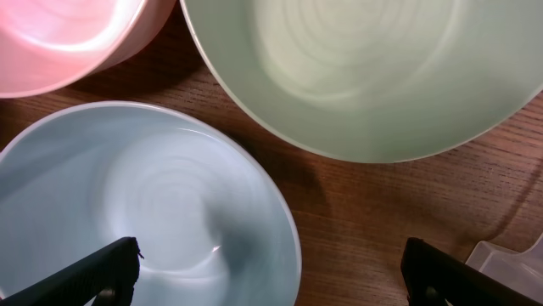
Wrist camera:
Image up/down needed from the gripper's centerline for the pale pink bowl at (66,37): up
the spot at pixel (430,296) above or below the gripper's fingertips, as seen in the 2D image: below
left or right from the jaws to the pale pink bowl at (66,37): left
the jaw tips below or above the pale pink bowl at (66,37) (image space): below
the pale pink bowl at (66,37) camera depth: 126 millimetres
